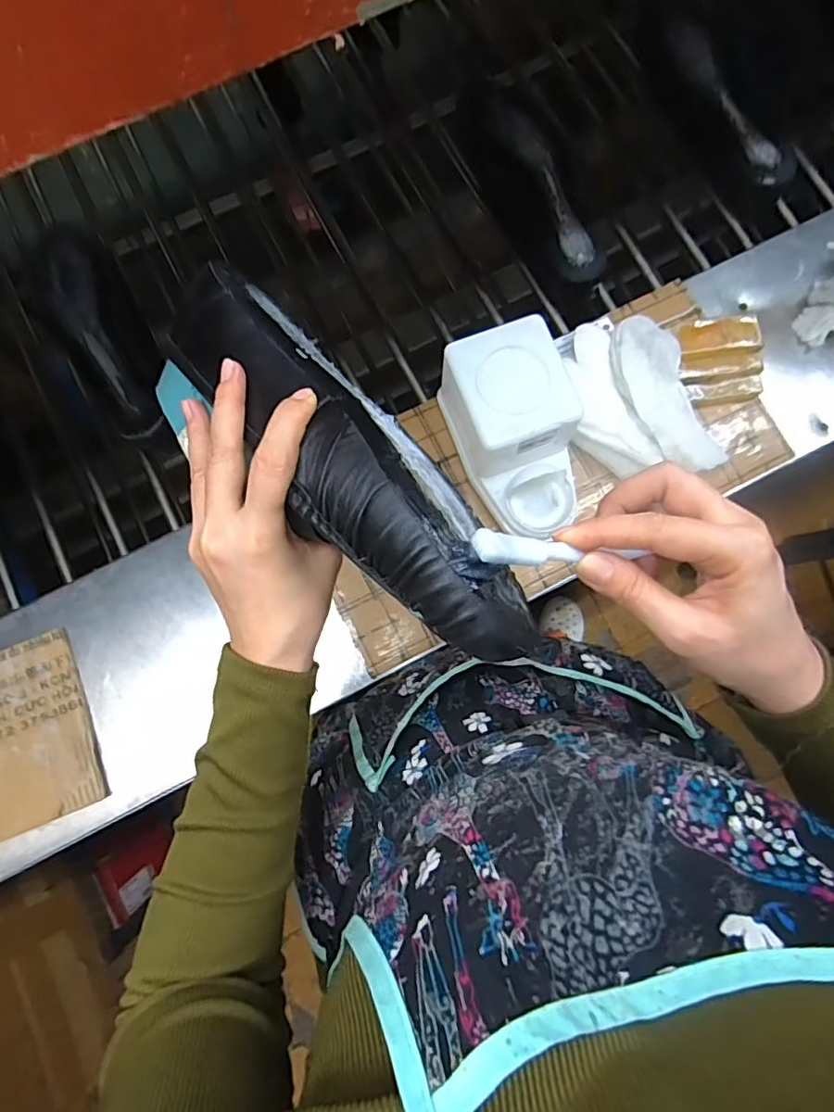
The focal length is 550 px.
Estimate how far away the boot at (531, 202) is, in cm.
65.0
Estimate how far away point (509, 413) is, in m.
0.477
